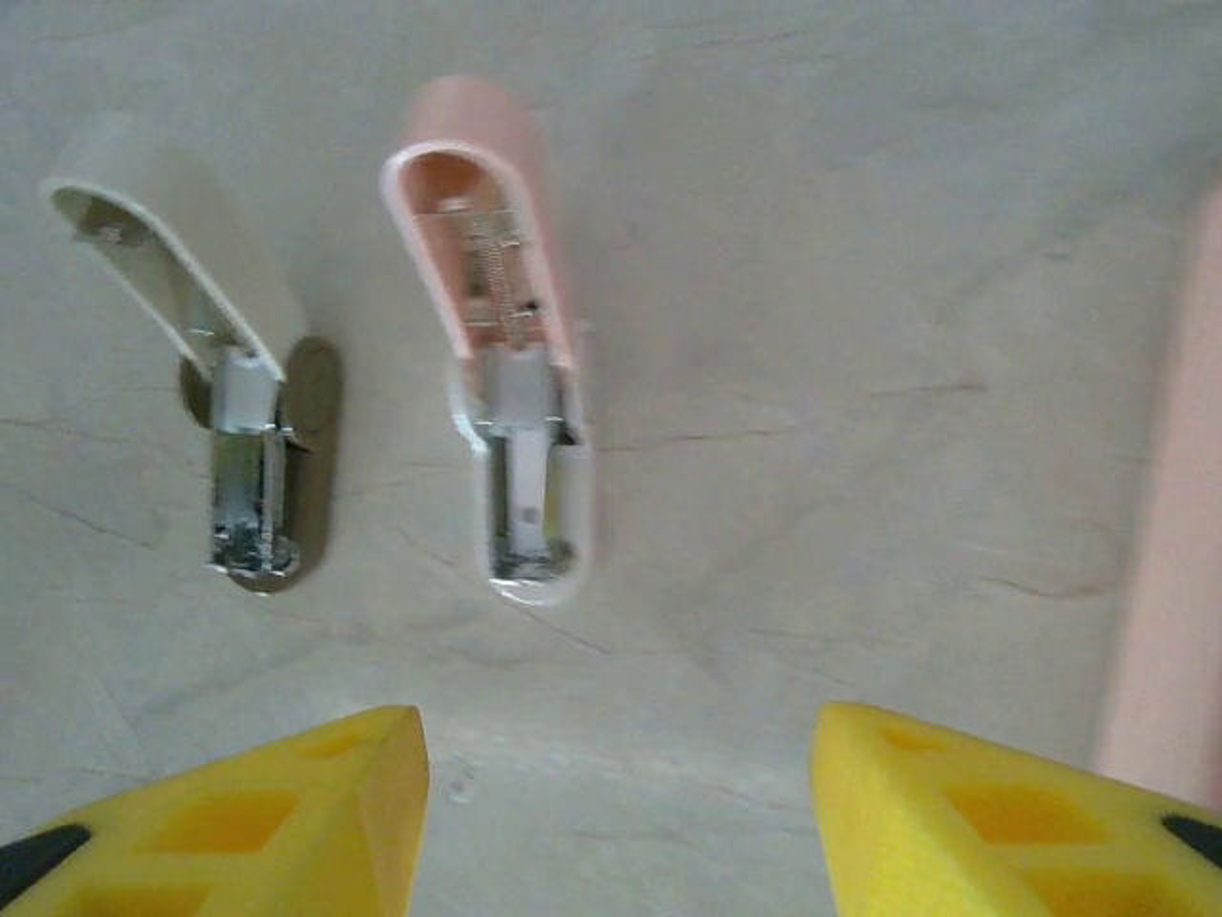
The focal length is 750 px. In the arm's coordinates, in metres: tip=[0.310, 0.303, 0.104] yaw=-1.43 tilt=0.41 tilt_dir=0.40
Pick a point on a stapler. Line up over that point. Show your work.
Stapler: at (512, 383)
Going straight down, the gripper lands at: (653, 581)
Offset right in the picture ≈ -0.028 m
Offset up in the picture ≈ 0.047 m
Picture right, in the arm's axes = (cos(yaw), sin(yaw)) = (cos(-1.43), sin(-1.43)) = (0.140, -0.990)
Picture up, in the arm's axes = (-sin(yaw), cos(yaw)) = (0.990, 0.140)
Move = offset right × picture right + offset up × picture up = -0.028 × (0.140, -0.990) + 0.047 × (0.990, 0.140) = (0.043, 0.034) m
New position = tip + move = (0.310, 0.303) + (0.043, 0.034) = (0.353, 0.337) m
Distance to move = √(0.043² + 0.034²) = 0.055 m
Lined up already (within 0.02 m)? 0.055 ≥ 0.02, so no
